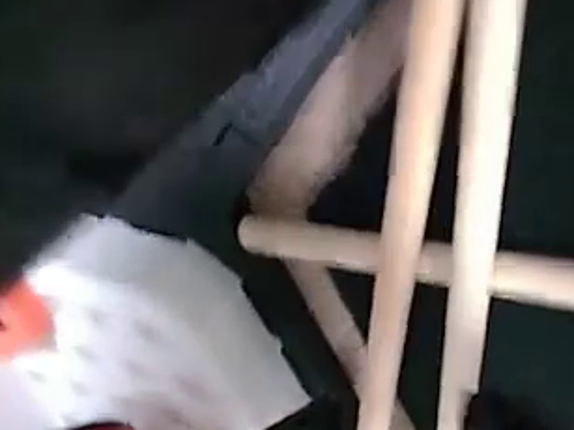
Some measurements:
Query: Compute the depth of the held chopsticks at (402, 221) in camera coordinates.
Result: 119mm.
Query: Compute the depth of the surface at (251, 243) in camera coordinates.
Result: 135mm.
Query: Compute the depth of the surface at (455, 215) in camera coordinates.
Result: 122mm.
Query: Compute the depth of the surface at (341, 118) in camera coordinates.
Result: 122mm.
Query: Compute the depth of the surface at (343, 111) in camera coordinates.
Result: 121mm.
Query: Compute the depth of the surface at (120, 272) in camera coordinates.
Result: 131mm.
